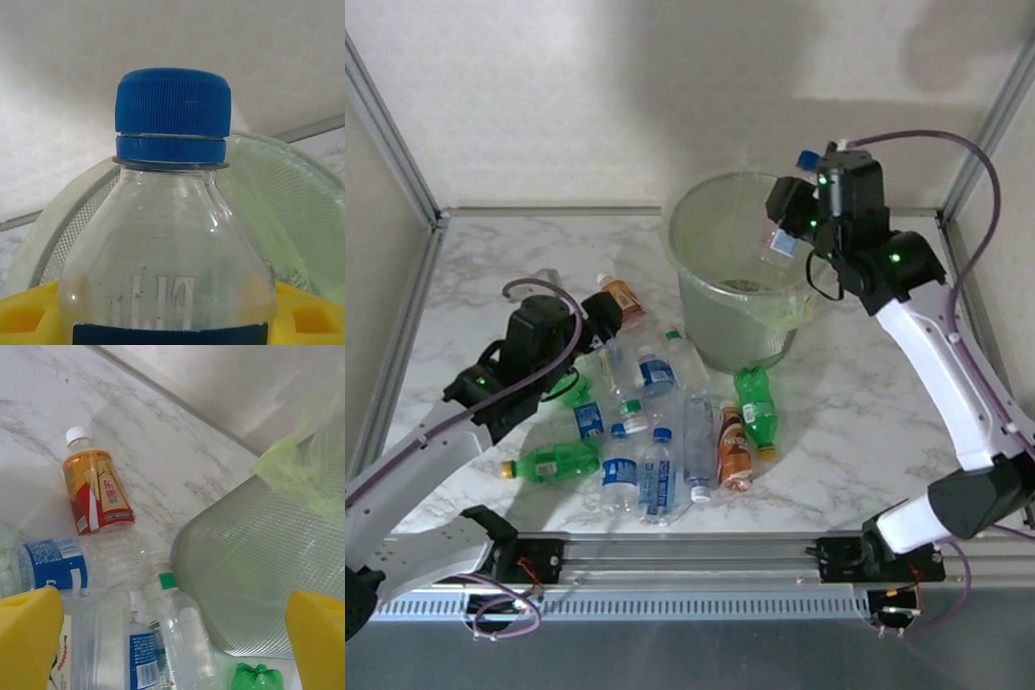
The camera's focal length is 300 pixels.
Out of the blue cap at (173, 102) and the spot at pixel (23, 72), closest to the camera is the blue cap at (173, 102).
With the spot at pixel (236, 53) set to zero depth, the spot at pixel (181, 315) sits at -373 mm.
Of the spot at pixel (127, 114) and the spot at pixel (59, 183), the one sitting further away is the spot at pixel (59, 183).
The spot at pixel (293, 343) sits 56 mm from the camera.
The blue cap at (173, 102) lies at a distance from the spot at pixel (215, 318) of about 50 mm.
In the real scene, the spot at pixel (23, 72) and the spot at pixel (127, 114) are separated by 438 mm, point to point.
